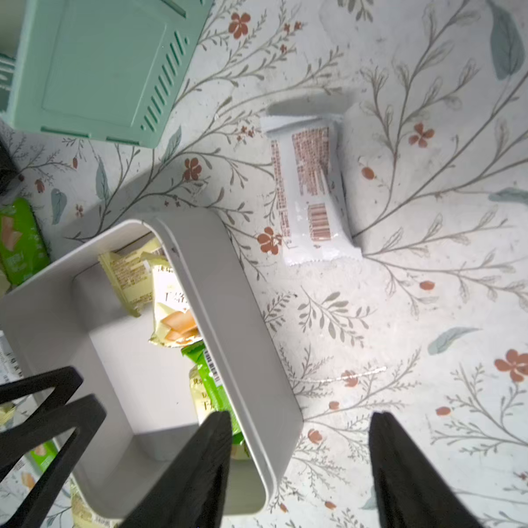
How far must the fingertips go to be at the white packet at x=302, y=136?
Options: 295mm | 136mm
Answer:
136mm
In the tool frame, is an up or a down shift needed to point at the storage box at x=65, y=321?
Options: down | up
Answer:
down
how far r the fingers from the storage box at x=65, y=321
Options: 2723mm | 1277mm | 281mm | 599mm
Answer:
281mm
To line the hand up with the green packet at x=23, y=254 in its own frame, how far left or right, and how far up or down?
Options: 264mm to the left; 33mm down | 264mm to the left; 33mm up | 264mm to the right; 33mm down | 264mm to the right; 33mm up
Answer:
264mm to the left; 33mm down
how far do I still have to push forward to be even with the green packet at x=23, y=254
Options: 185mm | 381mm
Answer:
185mm
